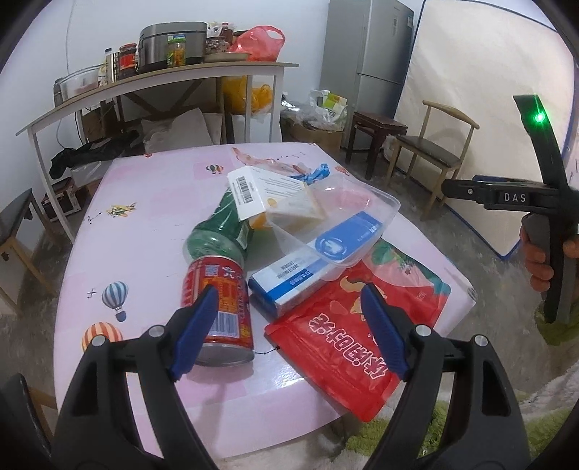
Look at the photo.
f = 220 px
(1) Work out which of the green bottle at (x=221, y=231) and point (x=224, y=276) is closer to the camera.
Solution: point (x=224, y=276)
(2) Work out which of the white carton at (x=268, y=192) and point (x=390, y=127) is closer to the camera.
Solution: white carton at (x=268, y=192)
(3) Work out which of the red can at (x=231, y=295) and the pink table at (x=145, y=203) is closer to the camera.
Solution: red can
